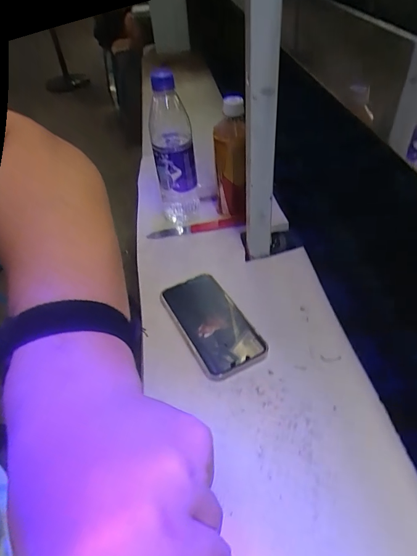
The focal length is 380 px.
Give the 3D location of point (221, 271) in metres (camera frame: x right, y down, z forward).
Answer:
(0.019, -0.010, 0.582)

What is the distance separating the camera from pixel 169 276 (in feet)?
1.846

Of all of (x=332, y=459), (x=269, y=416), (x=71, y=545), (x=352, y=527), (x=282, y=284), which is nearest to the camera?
(x=71, y=545)

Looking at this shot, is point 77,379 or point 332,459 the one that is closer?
point 77,379

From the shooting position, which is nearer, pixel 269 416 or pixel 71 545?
pixel 71 545

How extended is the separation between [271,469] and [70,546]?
28.0 centimetres

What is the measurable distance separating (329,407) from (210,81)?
1294mm

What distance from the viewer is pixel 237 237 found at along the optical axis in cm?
62.7

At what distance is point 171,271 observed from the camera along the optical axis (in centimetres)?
57.1

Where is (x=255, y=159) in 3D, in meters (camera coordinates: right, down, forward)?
(0.060, -0.149, 0.485)

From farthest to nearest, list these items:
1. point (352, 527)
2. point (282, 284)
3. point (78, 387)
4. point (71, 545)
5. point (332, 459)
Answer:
point (282, 284)
point (332, 459)
point (352, 527)
point (78, 387)
point (71, 545)

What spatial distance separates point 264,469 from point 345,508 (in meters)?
0.076

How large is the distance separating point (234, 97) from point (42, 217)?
40.5cm

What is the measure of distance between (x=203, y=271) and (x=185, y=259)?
41mm

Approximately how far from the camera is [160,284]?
55.0 cm

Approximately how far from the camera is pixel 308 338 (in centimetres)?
47.3

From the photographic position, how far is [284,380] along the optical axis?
17.07 inches

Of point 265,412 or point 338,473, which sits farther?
point 265,412

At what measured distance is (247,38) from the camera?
1.262ft

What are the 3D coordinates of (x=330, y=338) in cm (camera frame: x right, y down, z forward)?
(15.0, 7.3, 46.9)

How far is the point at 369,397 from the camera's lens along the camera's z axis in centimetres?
40.8

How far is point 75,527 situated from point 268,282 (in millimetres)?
449

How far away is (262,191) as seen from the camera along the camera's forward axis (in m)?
0.512
